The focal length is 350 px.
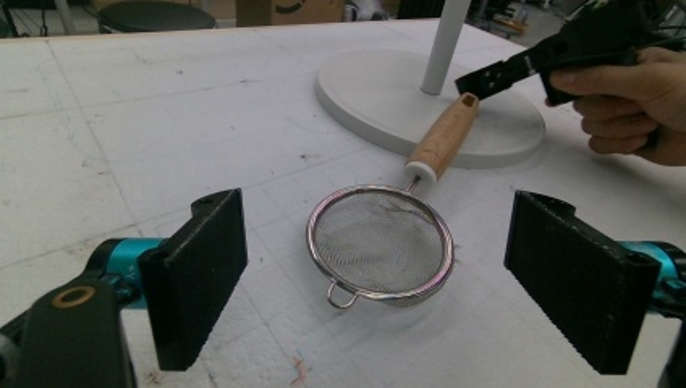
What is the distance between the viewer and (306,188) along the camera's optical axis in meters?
0.209

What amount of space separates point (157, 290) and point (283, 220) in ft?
0.395

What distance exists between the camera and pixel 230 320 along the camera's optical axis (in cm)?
13.7

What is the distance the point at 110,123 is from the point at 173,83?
0.076 metres

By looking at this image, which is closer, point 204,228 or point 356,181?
point 204,228

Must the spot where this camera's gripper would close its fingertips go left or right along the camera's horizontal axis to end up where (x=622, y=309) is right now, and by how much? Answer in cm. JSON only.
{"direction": "right", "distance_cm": 4.1}

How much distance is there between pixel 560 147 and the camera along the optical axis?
12.16 inches

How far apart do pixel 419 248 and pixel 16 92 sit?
28.8 centimetres

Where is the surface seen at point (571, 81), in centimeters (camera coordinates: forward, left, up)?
(25.2, -16.7, 8.1)

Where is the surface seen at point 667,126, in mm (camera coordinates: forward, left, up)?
(247, -232, 47)

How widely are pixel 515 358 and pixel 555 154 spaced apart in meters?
0.215

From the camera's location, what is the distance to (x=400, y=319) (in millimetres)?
150

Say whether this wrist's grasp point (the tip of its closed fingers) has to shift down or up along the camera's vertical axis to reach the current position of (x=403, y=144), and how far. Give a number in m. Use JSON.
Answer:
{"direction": "up", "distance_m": 0.041}

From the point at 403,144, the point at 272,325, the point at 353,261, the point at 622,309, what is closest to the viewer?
the point at 622,309

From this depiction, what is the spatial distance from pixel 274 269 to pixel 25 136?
176 millimetres

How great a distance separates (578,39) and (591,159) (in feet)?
0.367

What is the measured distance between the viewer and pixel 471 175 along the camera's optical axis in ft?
0.819

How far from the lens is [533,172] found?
268mm

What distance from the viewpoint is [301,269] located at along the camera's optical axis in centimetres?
16.3

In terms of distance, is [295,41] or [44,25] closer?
[295,41]

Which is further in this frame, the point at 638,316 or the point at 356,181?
the point at 356,181

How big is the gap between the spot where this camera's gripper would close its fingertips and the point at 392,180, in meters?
0.121

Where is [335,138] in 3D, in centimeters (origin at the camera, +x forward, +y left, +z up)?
(26.1, 0.4, 4.1)

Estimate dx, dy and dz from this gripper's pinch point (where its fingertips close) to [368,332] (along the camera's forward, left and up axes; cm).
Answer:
(3.1, 0.0, -5.0)

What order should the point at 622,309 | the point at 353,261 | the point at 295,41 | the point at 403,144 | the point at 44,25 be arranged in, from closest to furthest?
the point at 622,309 → the point at 353,261 → the point at 403,144 → the point at 295,41 → the point at 44,25

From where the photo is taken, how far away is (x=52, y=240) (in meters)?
0.153

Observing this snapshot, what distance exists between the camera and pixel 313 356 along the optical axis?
0.432 ft
